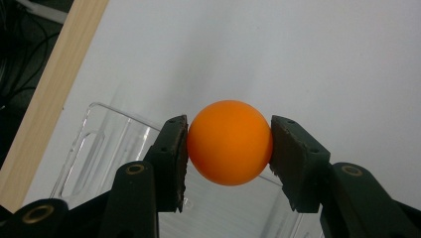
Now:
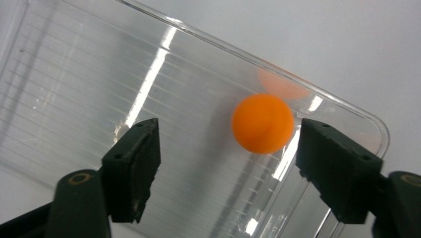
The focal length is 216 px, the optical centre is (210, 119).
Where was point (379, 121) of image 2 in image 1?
hidden
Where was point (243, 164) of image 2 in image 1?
[264, 223]
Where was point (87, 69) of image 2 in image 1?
hidden
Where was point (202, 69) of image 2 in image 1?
hidden
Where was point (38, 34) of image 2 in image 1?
[134, 138]
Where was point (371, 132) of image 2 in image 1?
hidden
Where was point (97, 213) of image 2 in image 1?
on the gripper
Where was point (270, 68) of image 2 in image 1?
hidden
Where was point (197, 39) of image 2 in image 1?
hidden
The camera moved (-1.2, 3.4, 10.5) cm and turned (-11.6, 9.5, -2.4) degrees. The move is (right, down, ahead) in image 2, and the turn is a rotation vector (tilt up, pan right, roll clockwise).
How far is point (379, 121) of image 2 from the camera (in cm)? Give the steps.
Match in image 1: hidden, so can't triangulate
Depth ≈ 16.7 cm
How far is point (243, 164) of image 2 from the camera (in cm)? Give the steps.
Match in image 1: (264, 223)
Lens distortion: small
Corrected for the turn = (264, 223) rotated by (11.6, -9.5, 2.4) degrees = (222, 173)
Parallax in x = 222 − 243 = -21 px
Pixels from centre = 222 − 210 = 12 px
Depth = (focal length × move right − pixels from centre × move ahead) / parallax = (216 × (-1.2) − 12 × 10.5) / (-21) = (-259.2 − 126) / (-21) = -385.2 / (-21) = 18.3 cm
